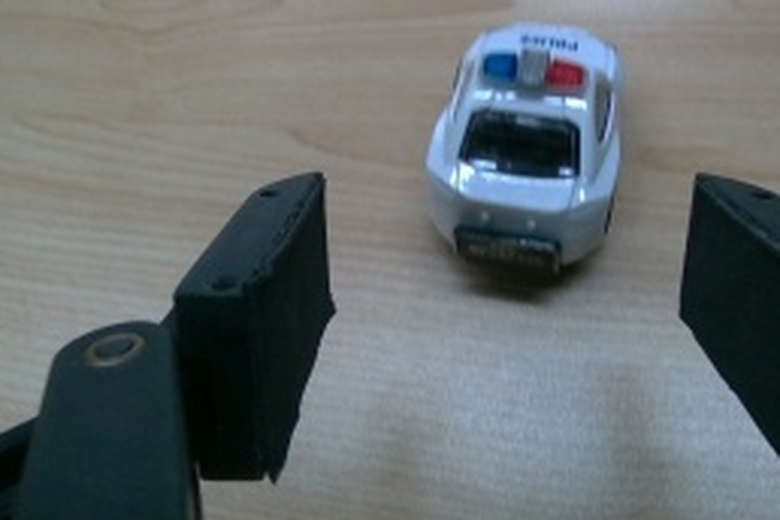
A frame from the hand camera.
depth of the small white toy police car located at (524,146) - 5.3 inches
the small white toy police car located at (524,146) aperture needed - 1.6 inches
